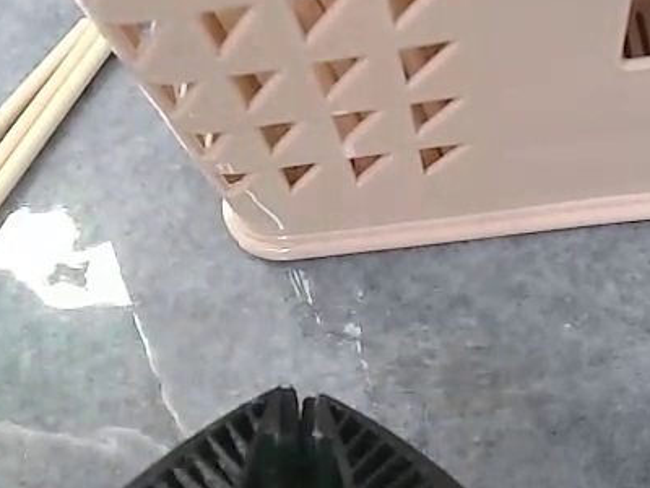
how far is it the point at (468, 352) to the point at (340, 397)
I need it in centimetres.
3.3 cm.

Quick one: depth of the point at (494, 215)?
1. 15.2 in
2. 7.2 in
2.

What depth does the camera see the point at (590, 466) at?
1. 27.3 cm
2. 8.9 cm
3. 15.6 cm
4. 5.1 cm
3.

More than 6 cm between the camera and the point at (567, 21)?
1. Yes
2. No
1.

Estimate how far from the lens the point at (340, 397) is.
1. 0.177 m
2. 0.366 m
1.

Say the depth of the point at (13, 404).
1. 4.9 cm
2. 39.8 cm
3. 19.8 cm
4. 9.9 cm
3.

